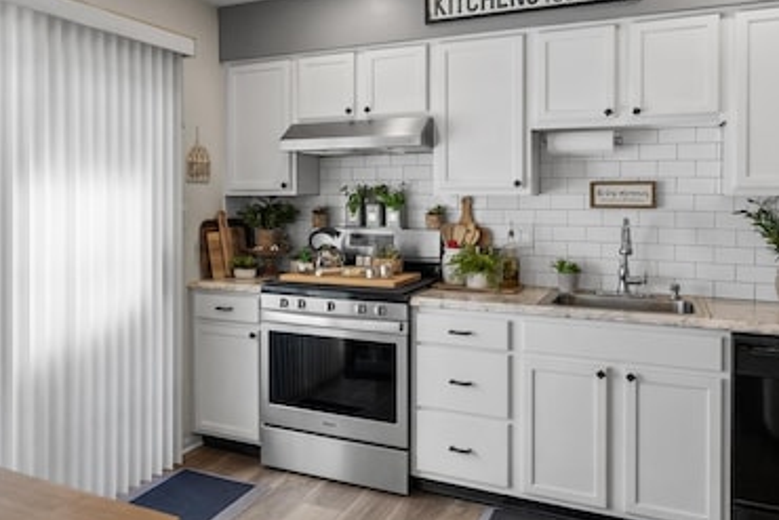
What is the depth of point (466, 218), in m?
3.88
